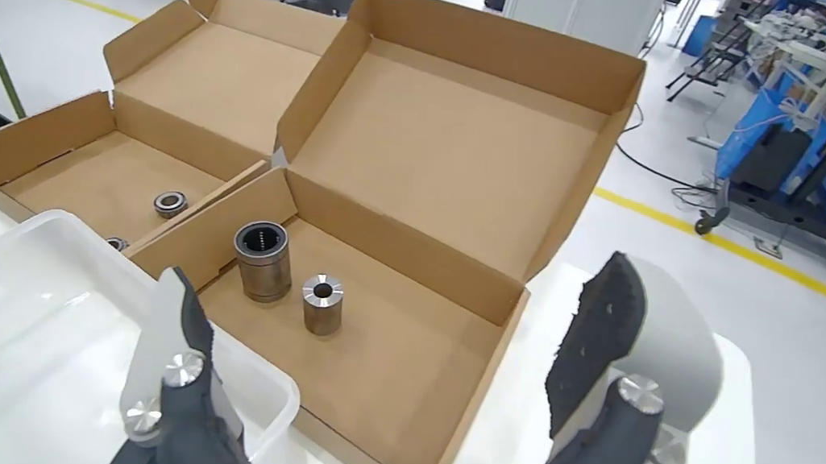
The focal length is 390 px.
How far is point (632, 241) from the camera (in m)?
1.553
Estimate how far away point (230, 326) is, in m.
0.380
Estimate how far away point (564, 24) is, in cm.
249.3
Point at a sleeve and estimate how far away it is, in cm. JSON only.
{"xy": [261, 263], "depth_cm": 36.2}
